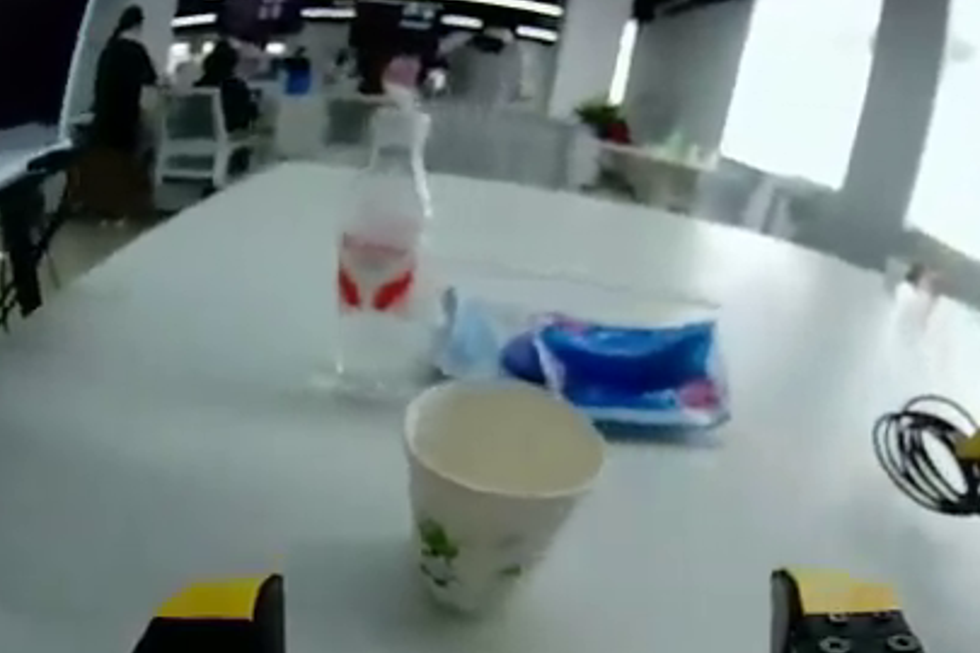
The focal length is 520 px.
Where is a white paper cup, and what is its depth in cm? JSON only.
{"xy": [502, 453], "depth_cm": 21.9}
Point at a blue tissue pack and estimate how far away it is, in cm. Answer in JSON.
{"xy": [637, 376], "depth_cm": 35.0}
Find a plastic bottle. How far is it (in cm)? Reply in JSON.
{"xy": [383, 223], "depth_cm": 27.0}
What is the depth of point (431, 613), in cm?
19.9
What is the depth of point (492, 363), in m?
0.374
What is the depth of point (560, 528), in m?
0.180
